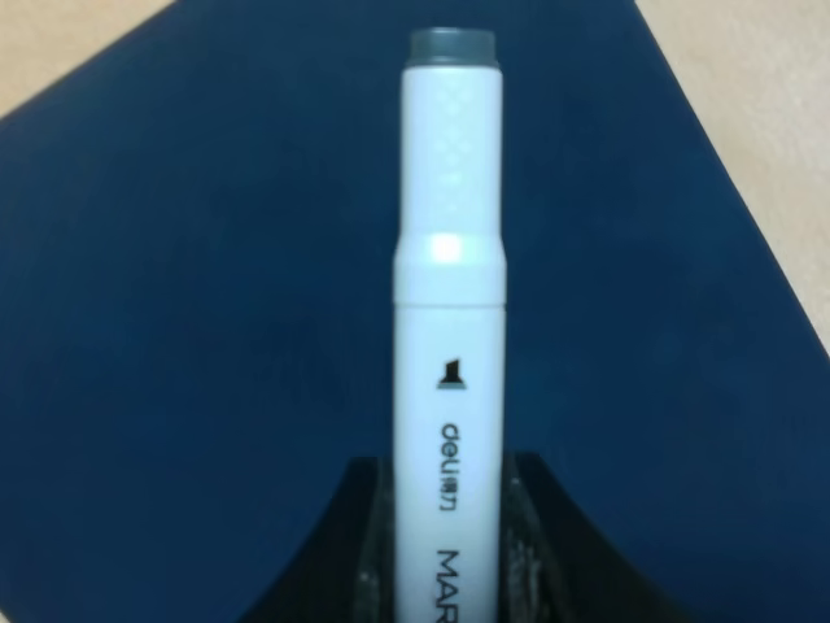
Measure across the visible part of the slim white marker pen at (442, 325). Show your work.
Physical span ≈ 1.4 cm
Endpoints: (395, 325), (503, 326)
Span in the image = sqrt((503 - 395)^2 + (326 - 325)^2) = 108 px
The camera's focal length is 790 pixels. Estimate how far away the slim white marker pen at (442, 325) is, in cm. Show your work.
Distance = focal length * physical span / span in the image = 790 * 1.4 / 108 = 10.2 cm
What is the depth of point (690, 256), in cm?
14.7
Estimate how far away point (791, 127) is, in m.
0.164
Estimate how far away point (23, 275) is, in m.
0.135
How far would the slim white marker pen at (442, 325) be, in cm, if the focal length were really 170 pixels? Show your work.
Distance = focal length * physical span / span in the image = 170 * 1.4 / 108 = 2.2 cm
